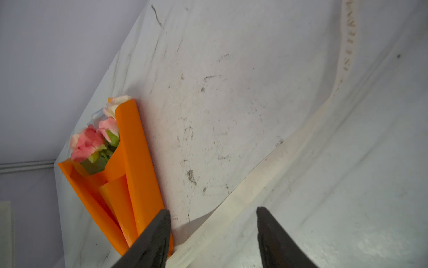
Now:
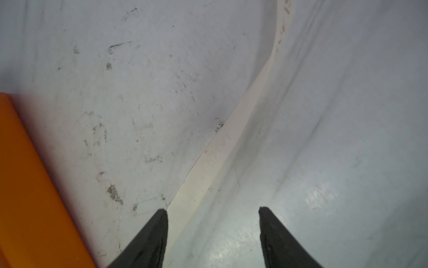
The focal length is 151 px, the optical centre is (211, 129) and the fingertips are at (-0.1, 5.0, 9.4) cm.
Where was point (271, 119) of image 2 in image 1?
[324, 144]
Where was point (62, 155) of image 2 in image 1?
[160, 143]
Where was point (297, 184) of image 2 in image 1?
[342, 200]
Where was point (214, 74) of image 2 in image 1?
[280, 105]
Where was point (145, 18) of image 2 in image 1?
[234, 61]
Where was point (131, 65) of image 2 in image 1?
[218, 91]
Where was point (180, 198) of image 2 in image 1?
[240, 190]
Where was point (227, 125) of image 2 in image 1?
[286, 143]
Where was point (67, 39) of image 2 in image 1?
[178, 69]
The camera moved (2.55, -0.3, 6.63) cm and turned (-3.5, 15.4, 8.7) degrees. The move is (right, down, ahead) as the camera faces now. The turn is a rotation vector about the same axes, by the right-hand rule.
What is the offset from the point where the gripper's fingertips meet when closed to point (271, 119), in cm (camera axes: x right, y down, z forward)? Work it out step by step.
Match in image 1: (324, 144)
Lens distortion: small
Without the rotation = (324, 144) rotated by (3.5, -15.4, -8.7) degrees = (270, 121)
Parallax in y = 121 - 119 = 2 px, too small to triangulate
Estimated depth ~ 12.8 cm
Right of the camera = (x - centre x) * depth / focal length = (271 - 211) * 12.8 / 151 = 5.1 cm
Down from the camera = (y - centre y) * depth / focal length = (119 - 129) * 12.8 / 151 = -0.8 cm
From the fingertips = (right, down, depth) - fingertips = (5.1, -0.8, 12.8) - (-0.1, 5.0, 9.4) = (5.2, -5.8, 3.4) cm
Between the fingers? no
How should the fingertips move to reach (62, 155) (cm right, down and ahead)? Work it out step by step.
Match in image 1: (160, 143)
Lens distortion: small
Without the rotation = (160, 143) rotated by (3.5, -15.4, -8.7) degrees = (112, 147)
Parallax in x = 112 - 62 = 50 px
Pixels from centre = 112 - 211 = -99 px
Depth = (focal length * move right - pixels from centre * move ahead) / parallax = (151 * 2.55 - (-99) * 6.63) / 50 = (385.05 - (-656.37)) / 50 = 1041.42 / 50 = 20.8 cm
Right of the camera ~ -20.6 cm
Down from the camera ~ 3.3 cm
From the fingertips = (right, down, depth) - fingertips = (-20.6, 3.3, 20.8) - (-0.1, 5.0, 9.4) = (-20.5, -1.7, 11.4) cm
Between the fingers? no
